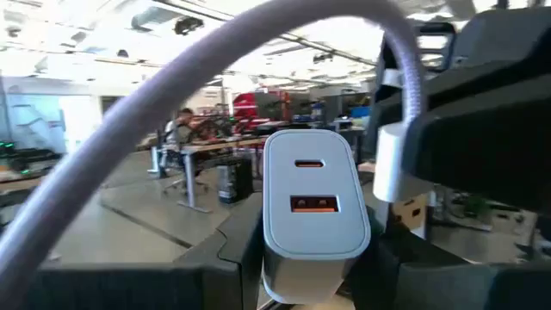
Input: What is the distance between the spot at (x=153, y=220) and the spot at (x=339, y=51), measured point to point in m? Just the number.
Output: 3.71
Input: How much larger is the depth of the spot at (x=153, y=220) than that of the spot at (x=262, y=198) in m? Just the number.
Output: 2.99
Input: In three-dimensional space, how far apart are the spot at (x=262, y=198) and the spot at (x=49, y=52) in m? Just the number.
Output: 5.38
